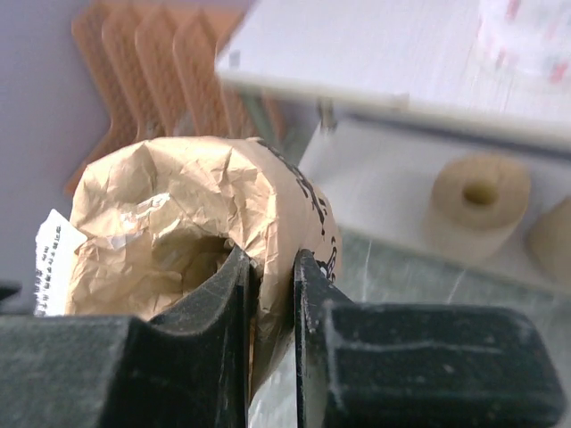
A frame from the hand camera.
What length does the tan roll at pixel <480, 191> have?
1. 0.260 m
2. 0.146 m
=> 2. 0.146 m
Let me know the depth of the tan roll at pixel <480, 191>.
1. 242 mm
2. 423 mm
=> 2. 423 mm
